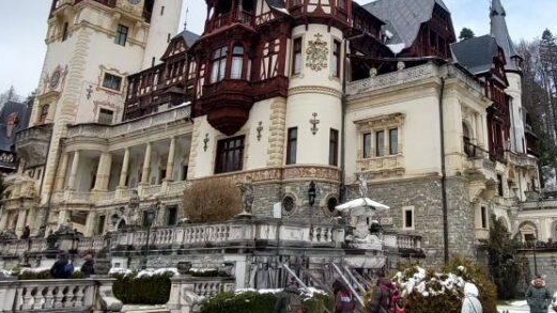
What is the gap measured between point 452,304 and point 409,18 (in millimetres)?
26446

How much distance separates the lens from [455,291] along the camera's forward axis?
33.7 feet

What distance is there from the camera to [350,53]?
31.2 metres

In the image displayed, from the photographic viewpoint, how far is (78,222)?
4229 cm

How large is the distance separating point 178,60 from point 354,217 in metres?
23.2

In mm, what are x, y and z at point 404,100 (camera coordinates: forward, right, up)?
(27632, 6991, 3039)

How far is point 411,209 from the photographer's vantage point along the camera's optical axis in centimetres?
2647

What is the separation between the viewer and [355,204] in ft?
69.2

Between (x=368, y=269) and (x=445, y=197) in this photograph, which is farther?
(x=445, y=197)

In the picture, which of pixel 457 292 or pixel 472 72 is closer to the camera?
pixel 457 292

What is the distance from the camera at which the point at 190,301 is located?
16.3 meters

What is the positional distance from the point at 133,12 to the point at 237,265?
37.3 meters

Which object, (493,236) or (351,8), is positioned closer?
(493,236)

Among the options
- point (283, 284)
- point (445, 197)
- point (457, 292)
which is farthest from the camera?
point (445, 197)

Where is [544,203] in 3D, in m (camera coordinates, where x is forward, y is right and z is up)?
(32.22, 17.50, -3.18)

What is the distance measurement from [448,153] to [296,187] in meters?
8.24

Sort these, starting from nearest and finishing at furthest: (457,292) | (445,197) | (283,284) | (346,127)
1. (457,292)
2. (283,284)
3. (445,197)
4. (346,127)

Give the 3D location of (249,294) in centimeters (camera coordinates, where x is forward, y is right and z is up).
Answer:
(1536, -60, -366)

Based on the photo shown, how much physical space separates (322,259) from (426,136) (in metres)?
10.4

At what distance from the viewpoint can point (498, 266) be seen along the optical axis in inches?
994

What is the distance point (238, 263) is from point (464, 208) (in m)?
12.8

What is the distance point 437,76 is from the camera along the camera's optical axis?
2652 cm

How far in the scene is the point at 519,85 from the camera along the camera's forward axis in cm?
4013
